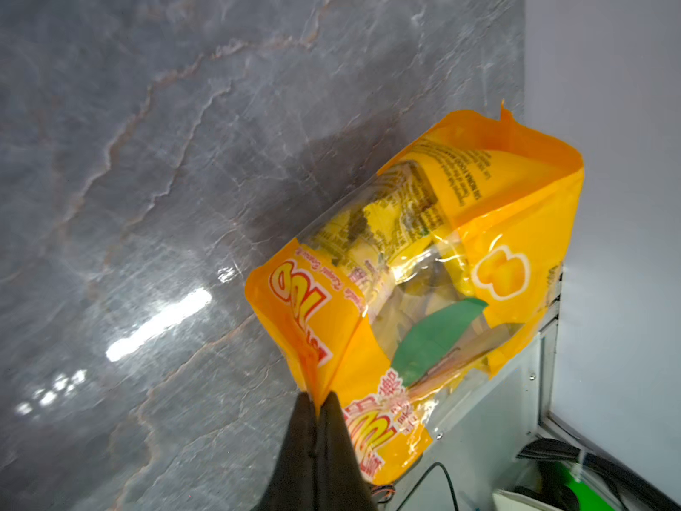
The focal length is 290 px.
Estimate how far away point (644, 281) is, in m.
0.221
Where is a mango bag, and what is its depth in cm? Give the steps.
Position in the image: (454, 265)
Edge pixels: (306, 391), (583, 163)
Size in pixels = √((583 − 306)² + (391 − 163)²) = 359 px
Actual size ≈ 13.5 cm
Depth = focal length × actual size / size in pixels = 290 × 13.5 / 359 = 10.9 cm
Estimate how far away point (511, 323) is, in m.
0.128
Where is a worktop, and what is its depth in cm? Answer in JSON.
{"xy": [79, 177], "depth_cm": 11.0}
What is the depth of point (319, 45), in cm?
13.3
